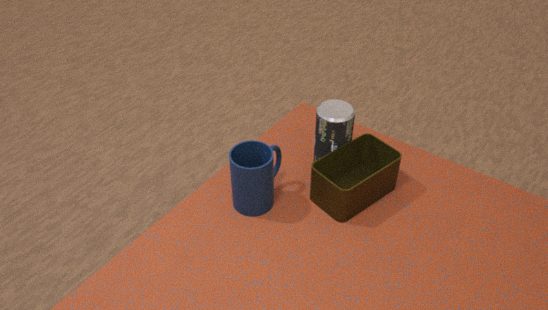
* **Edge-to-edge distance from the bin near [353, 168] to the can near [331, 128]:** 4 mm
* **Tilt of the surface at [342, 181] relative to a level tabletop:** 0 deg
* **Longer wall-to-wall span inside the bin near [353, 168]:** 137 mm
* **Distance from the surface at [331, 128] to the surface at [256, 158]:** 136 mm
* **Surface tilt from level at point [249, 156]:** 90 deg
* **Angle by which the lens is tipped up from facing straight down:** 50 deg
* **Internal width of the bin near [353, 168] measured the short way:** 80 mm
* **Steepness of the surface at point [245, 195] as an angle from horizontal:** 90 deg
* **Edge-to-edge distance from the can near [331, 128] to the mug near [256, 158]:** 72 mm
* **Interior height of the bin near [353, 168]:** 71 mm
